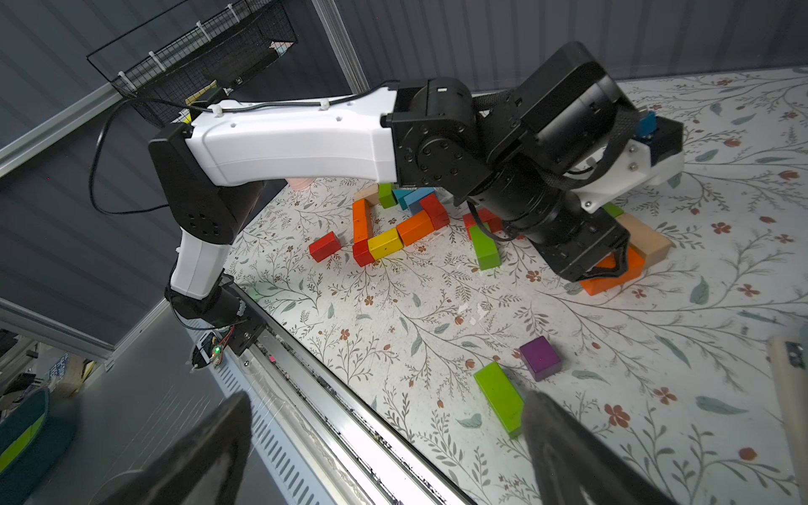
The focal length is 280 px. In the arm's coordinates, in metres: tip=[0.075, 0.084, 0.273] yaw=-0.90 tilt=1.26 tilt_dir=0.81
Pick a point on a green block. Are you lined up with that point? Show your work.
Green block: at (501, 393)
Going straight down, the gripper lands at: (497, 494)
Offset right in the picture ≈ 0.025 m
Offset up in the picture ≈ 0.072 m
Picture right, in the arm's axes = (cos(yaw), sin(yaw)) = (cos(-0.90), sin(-0.90)) = (0.622, -0.783)
Picture up, in the arm's axes = (-sin(yaw), cos(yaw)) = (0.783, 0.622)
Move = offset right × picture right + offset up × picture up = 0.025 × (0.622, -0.783) + 0.072 × (0.783, 0.622) = (0.072, 0.025) m
New position = tip + move = (0.075, 0.084) + (0.072, 0.025) = (0.147, 0.109) m
Length of the move = √(0.072² + 0.025²) = 0.076 m
Lined up (within 0.02 m)? 0.076 ≥ 0.02, so no
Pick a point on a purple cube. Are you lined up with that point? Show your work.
Purple cube: at (543, 362)
Going straight down, the gripper lands at: (497, 494)
Offset right in the picture ≈ 0.073 m
Offset up in the picture ≈ 0.095 m
Picture right, in the arm's axes = (cos(yaw), sin(yaw)) = (cos(-0.90), sin(-0.90)) = (0.622, -0.783)
Picture up, in the arm's axes = (-sin(yaw), cos(yaw)) = (0.783, 0.622)
Move = offset right × picture right + offset up × picture up = 0.073 × (0.622, -0.783) + 0.095 × (0.783, 0.622) = (0.120, 0.002) m
New position = tip + move = (0.075, 0.084) + (0.120, 0.002) = (0.195, 0.086) m
Length of the move = √(0.120² + 0.002²) = 0.120 m
Lined up (within 0.02 m)? 0.120 ≥ 0.02, so no
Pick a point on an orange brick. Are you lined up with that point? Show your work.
Orange brick: at (416, 227)
Going straight down, the gripper lands at: (497, 494)
Offset right in the picture ≈ -0.050 m
Offset up in the picture ≈ 0.334 m
Picture right, in the arm's axes = (cos(yaw), sin(yaw)) = (cos(-0.90), sin(-0.90)) = (0.622, -0.783)
Picture up, in the arm's axes = (-sin(yaw), cos(yaw)) = (0.783, 0.622)
Move = offset right × picture right + offset up × picture up = -0.050 × (0.622, -0.783) + 0.334 × (0.783, 0.622) = (0.230, 0.247) m
New position = tip + move = (0.075, 0.084) + (0.230, 0.247) = (0.305, 0.331) m
Length of the move = √(0.230² + 0.247²) = 0.338 m
Lined up (within 0.02 m)? 0.338 ≥ 0.02, so no
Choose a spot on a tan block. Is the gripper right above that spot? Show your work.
Tan block: at (649, 243)
Going straight down, the gripper lands at: (497, 494)
Offset right in the picture ≈ 0.223 m
Offset up in the picture ≈ 0.200 m
Picture right, in the arm's axes = (cos(yaw), sin(yaw)) = (cos(-0.90), sin(-0.90)) = (0.622, -0.783)
Picture up, in the arm's axes = (-sin(yaw), cos(yaw)) = (0.783, 0.622)
Move = offset right × picture right + offset up × picture up = 0.223 × (0.622, -0.783) + 0.200 × (0.783, 0.622) = (0.295, -0.050) m
New position = tip + move = (0.075, 0.084) + (0.295, -0.050) = (0.370, 0.034) m
Length of the move = √(0.295² + (-0.050)²) = 0.299 m
Lined up (within 0.02 m)? 0.299 ≥ 0.02, so no
